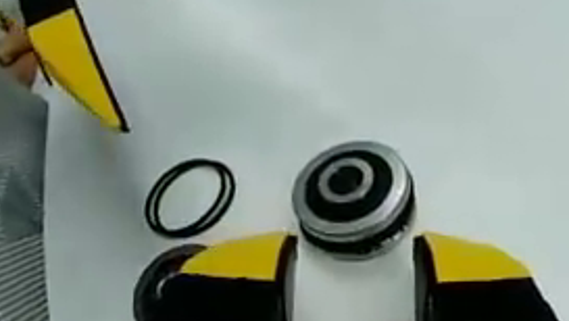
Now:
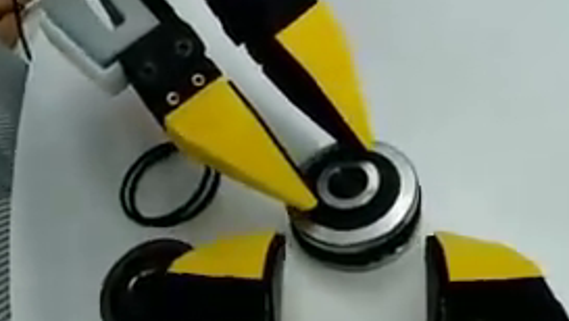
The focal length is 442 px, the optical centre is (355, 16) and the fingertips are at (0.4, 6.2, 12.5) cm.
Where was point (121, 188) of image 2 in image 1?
[146, 205]
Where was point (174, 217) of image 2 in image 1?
[194, 227]
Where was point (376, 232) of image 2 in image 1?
[372, 221]
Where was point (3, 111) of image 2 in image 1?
[26, 147]
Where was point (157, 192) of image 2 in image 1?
[179, 206]
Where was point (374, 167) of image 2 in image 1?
[367, 164]
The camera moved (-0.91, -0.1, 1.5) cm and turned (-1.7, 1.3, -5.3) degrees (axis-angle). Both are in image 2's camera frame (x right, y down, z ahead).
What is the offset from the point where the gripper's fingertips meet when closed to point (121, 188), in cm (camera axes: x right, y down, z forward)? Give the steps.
Match in image 1: (146, 205)
Lens distortion: noticeable, but triangulation still works here
Without the rotation = (146, 205) rotated by (1.7, -1.3, 5.3) degrees = (120, 171)
Parallax in y = 171 − 188 = -17 px
Pixels from centre = 171 − 16 = 155 px
Depth = (focal length × move down − pixels from centre × move ahead) / parallax = (442 × (-0.1) − 155 × 1.5) / (-17) = (-44.2 − 232.5) / (-17) = -276.7 / (-17) = 16.3 cm
Right of the camera ≈ -10.3 cm
Down from the camera ≈ 7.5 cm
Offset = (right, down, depth) − fingertips = (-10.3, 7.5, 16.3) − (0.4, 6.2, 12.5) = (-10.7, 1.3, 3.8) cm
Between the fingers? no
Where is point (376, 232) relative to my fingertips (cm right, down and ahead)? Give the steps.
Match in image 1: (372, 221)
Lens distortion: too large to triangulate
Estimated depth ≈ 11.5 cm
Right of the camera ≈ 0.6 cm
Down from the camera ≈ 6.2 cm
Offset = (right, down, depth) − fingertips = (0.6, 6.2, 11.5) − (0.4, 6.2, 12.5) = (0.2, 0.0, -1.0) cm
Between the fingers? yes
